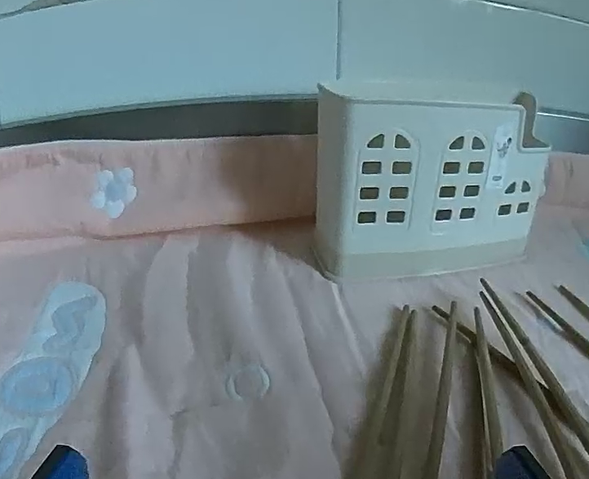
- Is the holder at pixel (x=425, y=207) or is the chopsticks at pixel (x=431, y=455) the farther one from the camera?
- The holder.
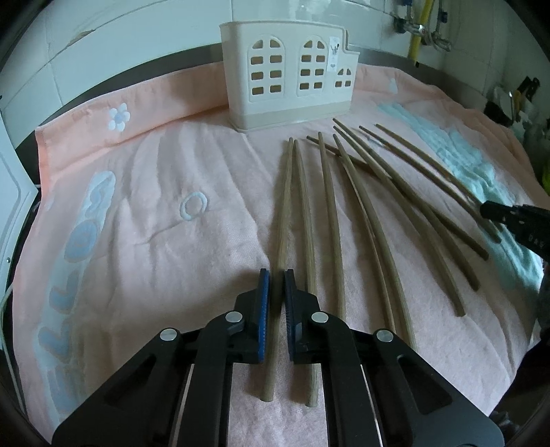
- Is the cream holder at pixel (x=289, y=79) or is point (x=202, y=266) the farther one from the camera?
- The cream holder at pixel (x=289, y=79).
